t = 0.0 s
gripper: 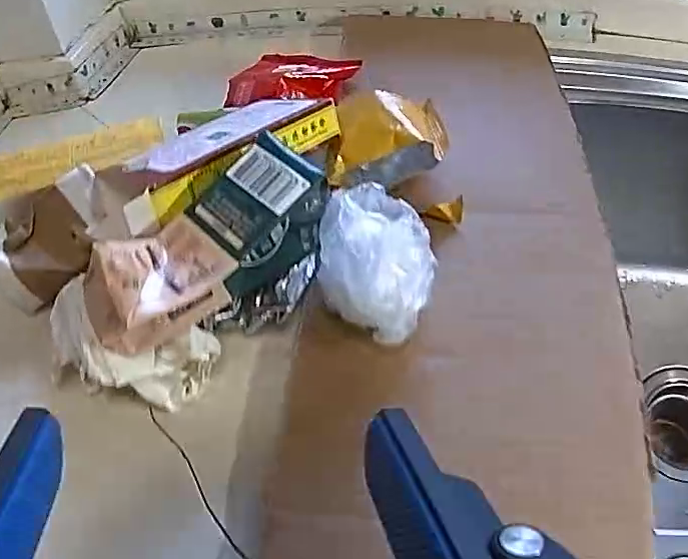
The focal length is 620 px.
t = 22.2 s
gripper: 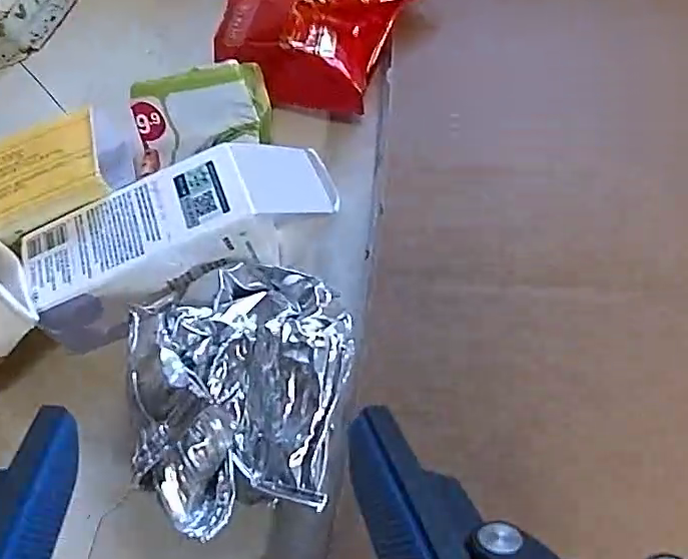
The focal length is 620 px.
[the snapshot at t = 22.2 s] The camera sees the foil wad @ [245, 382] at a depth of 6.5 in.
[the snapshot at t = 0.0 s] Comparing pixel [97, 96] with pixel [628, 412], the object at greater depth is pixel [97, 96].
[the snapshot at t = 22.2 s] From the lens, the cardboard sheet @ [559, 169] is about 8.2 in away.
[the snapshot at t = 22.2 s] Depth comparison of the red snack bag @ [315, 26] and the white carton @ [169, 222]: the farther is the red snack bag.
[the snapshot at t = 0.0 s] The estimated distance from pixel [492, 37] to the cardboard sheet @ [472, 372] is 12.3 in.
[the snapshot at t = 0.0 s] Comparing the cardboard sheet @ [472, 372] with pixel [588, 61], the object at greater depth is pixel [588, 61].
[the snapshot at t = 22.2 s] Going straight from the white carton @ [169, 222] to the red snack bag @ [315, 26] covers 4.1 in.
